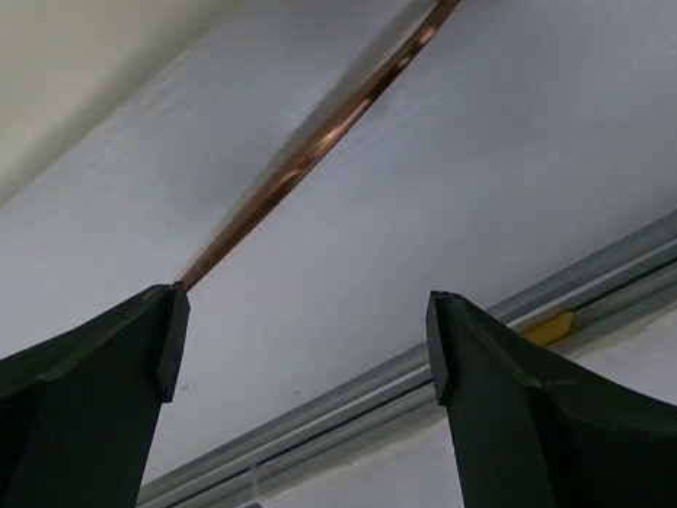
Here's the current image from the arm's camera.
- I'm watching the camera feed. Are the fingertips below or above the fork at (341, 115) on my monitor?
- Below.
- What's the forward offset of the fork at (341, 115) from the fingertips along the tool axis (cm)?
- 6.4 cm.
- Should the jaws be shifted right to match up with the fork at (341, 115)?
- Yep.
